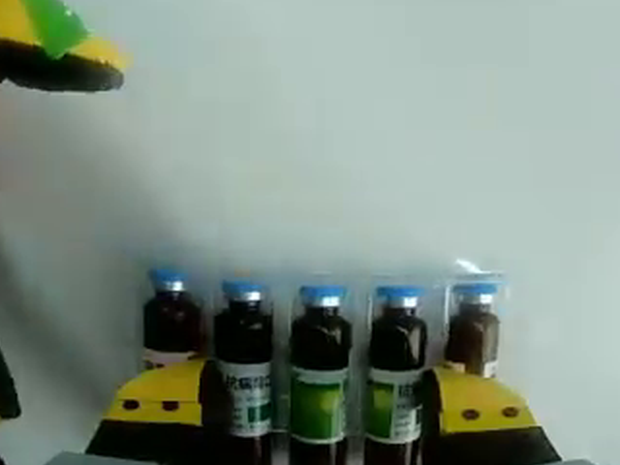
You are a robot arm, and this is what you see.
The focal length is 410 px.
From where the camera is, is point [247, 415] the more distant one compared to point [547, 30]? No
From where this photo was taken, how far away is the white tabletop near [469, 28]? 142 mm
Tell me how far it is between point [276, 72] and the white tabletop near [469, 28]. 81 mm
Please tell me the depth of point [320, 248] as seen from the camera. 141 mm
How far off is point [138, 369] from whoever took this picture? 143 mm
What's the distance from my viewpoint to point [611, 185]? 135 mm
